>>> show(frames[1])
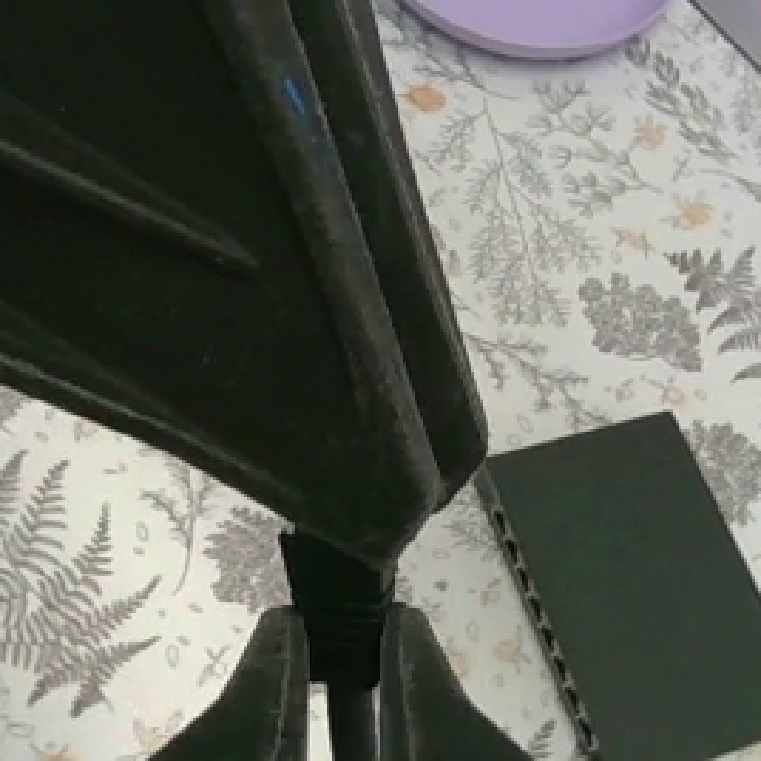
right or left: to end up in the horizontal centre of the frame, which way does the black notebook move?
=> left
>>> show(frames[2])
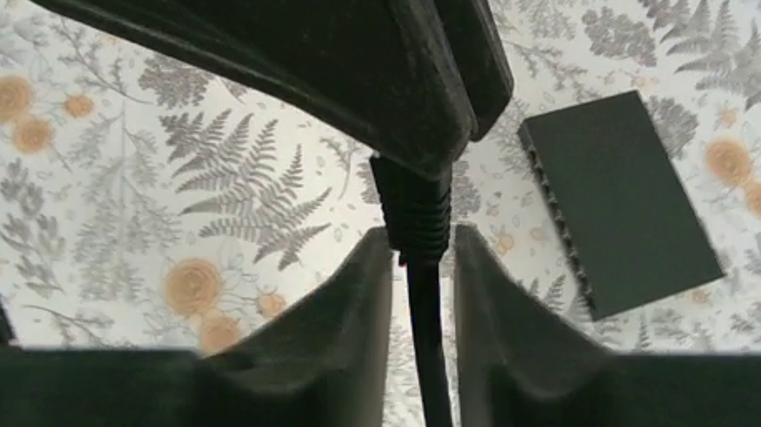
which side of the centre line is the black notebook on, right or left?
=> right
